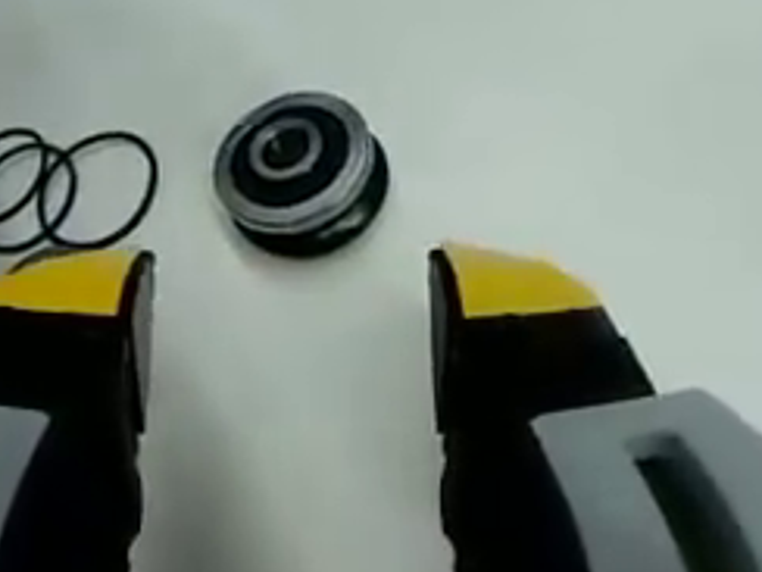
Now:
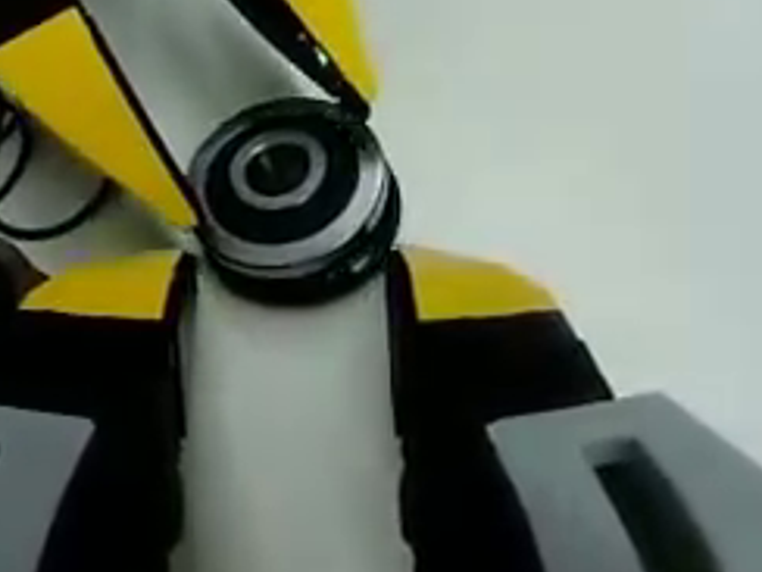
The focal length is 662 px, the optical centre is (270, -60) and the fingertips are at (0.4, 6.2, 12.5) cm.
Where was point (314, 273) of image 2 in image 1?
[315, 227]
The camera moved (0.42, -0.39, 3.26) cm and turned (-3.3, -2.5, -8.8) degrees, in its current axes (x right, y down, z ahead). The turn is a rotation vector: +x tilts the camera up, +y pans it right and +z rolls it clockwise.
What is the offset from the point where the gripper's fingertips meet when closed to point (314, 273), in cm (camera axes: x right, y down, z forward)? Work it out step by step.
Match in image 1: (315, 227)
Lens distortion: too large to triangulate
Estimated depth ≈ 11.1 cm
Right of the camera ≈ 0.8 cm
Down from the camera ≈ 6.1 cm
From the fingertips = (right, down, depth) − fingertips = (0.8, 6.1, 11.1) − (0.4, 6.2, 12.5) = (0.4, -0.1, -1.4) cm
Would closing now pinch that exact spot? yes
